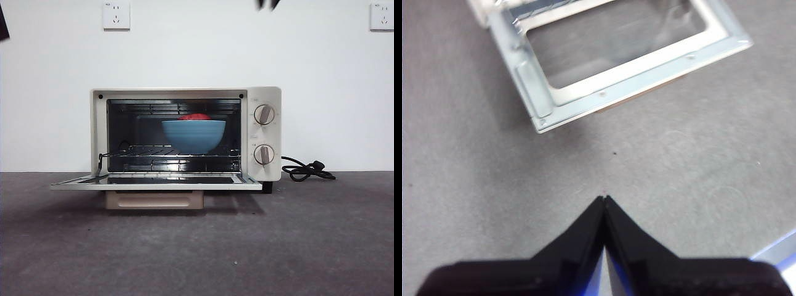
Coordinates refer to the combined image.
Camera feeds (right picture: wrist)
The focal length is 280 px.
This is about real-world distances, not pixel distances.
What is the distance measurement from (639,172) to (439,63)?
0.292m

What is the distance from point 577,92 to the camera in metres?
0.320

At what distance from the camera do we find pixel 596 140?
0.353m

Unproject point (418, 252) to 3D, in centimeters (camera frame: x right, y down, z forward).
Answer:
(-20.1, 11.3, 30.3)

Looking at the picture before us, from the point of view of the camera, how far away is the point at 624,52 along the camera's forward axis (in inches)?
15.30

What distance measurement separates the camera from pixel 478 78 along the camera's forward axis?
36.1 centimetres

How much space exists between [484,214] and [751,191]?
32.2 centimetres

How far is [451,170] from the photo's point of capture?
0.329 meters

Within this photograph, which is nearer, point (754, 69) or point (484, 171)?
point (484, 171)

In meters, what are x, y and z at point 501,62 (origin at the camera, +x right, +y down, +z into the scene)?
(-0.135, -0.113, 0.370)

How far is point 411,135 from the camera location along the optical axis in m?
0.335

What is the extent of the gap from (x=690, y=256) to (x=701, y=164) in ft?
0.365

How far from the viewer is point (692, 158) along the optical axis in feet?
1.172

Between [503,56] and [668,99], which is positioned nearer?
[503,56]

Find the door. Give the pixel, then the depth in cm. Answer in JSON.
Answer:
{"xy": [586, 92], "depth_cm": 32.1}

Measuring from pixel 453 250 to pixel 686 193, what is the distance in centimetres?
27.5

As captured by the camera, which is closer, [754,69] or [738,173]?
[738,173]

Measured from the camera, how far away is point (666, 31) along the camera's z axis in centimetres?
40.3
